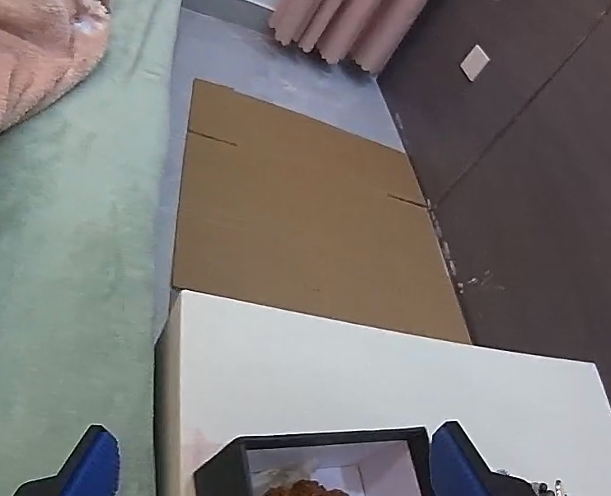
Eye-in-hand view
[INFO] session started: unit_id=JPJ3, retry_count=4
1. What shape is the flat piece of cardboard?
Roughly rectangular
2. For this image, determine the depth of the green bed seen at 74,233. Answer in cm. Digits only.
28.8
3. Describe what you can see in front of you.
I see a white surface with an open black-edged box on it, a flat piece of brown cardboard beyond it, a green fabric-covered bed on the left and a dark wall on the right.
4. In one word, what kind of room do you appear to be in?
Bedroom
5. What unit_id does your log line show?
The unit_id in the log line is JPJ3.
